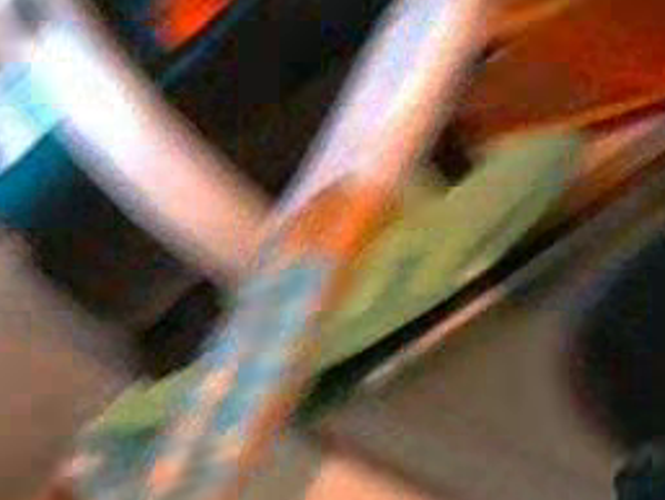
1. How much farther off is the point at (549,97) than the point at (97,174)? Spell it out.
thirty centimetres
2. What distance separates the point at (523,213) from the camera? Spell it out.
thirty-eight centimetres
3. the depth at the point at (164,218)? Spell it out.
fourteen centimetres
